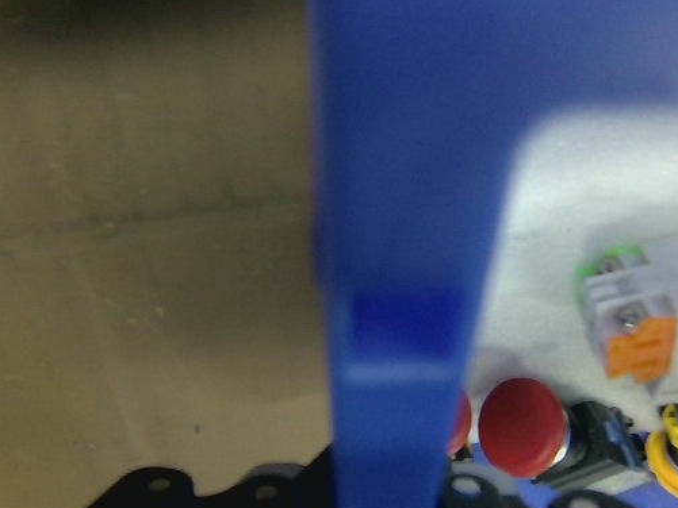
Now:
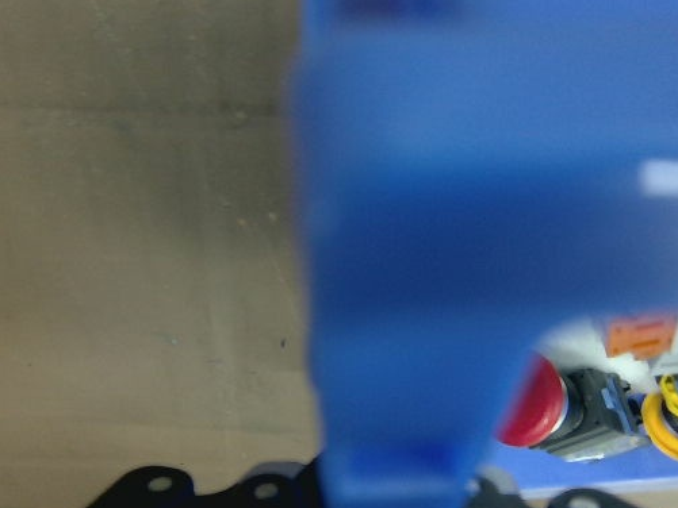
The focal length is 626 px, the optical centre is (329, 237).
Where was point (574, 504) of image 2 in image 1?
on the gripper
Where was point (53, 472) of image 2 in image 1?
out of view
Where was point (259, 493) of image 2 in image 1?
on the gripper
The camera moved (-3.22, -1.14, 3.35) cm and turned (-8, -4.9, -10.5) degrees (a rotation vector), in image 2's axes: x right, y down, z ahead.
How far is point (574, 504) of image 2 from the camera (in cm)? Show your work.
Match in image 1: it moves with the camera, so can't triangulate
Estimated depth ≈ 10.4 cm
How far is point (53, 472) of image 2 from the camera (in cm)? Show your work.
Match in image 1: out of view, so can't triangulate
Estimated depth ≈ 39.8 cm
